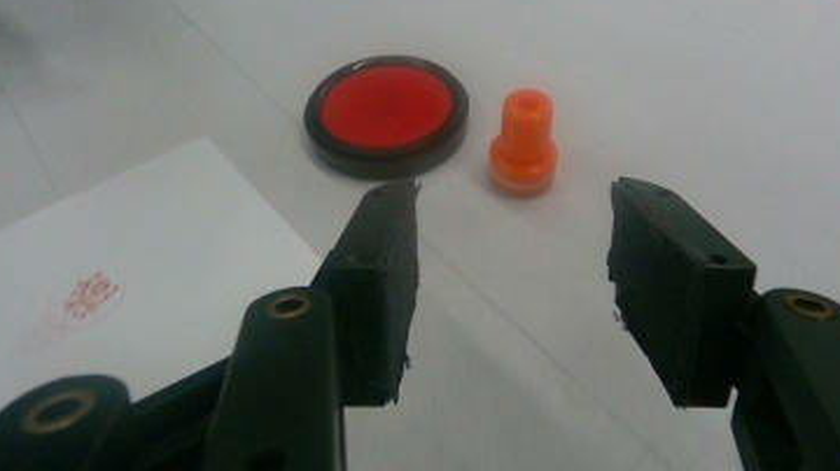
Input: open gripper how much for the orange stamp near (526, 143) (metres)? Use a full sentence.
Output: Side to side, the width of the orange stamp near (526, 143) is about 0.022 meters.
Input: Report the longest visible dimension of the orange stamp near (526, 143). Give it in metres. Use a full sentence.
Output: The real-world length of the orange stamp near (526, 143) comes to approximately 0.040 meters.
